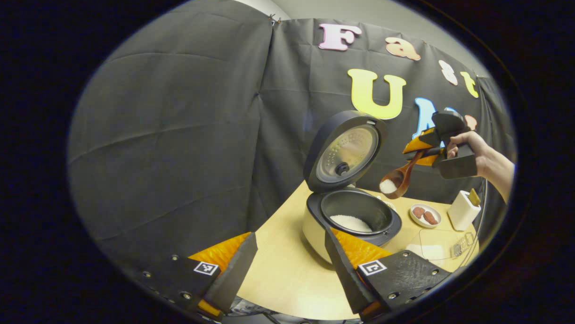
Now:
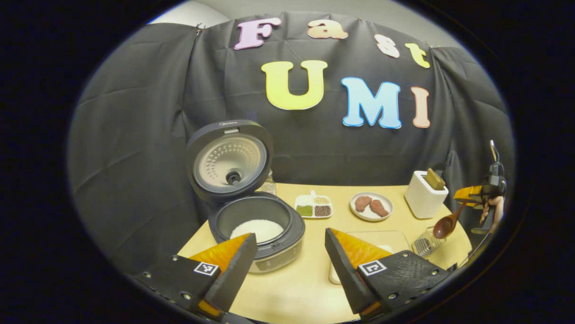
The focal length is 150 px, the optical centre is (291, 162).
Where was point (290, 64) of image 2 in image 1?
[375, 75]
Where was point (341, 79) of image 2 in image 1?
[415, 98]
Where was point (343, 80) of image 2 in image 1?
[416, 100]
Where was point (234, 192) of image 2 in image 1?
[334, 183]
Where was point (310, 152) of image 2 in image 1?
[380, 160]
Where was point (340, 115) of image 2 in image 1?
[410, 131]
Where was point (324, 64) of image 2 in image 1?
[403, 82]
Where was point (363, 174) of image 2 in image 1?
[418, 188]
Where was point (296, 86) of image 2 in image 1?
[379, 96]
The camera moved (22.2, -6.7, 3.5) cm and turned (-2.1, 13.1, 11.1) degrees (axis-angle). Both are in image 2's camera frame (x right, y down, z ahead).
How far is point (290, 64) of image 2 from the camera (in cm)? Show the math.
Same point in image 1: (375, 75)
Lens distortion: too large to triangulate
Estimated depth ≈ 66.6 cm
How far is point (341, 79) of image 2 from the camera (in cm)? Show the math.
Same point in image 1: (415, 98)
Lens distortion: too large to triangulate
Estimated depth ≈ 67.4 cm
